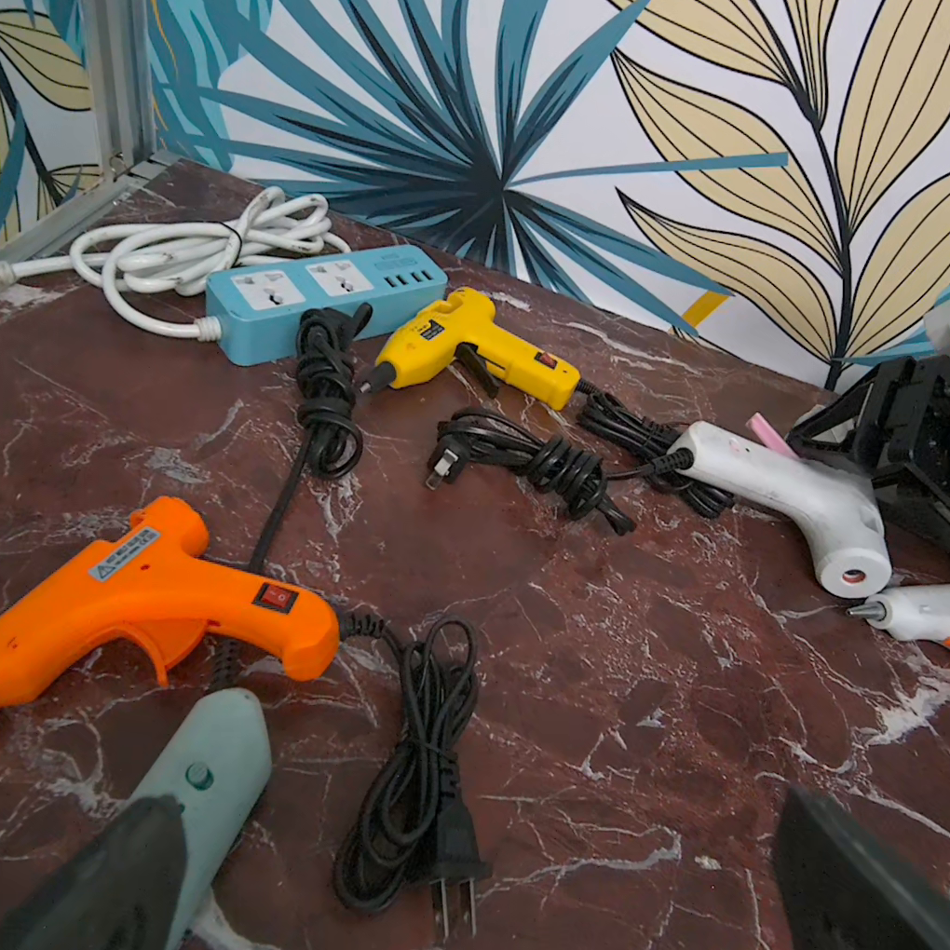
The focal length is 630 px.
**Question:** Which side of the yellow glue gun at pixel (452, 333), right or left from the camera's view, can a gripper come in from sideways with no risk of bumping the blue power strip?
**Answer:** right

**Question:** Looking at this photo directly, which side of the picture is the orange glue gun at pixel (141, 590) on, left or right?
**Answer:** left

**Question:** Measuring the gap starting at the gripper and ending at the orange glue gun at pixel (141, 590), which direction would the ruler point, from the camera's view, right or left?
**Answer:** left

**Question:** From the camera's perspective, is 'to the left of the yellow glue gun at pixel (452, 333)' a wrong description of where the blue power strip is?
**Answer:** no

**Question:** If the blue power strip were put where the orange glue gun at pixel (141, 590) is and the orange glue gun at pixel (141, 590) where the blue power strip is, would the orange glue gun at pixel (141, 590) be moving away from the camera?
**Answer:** yes

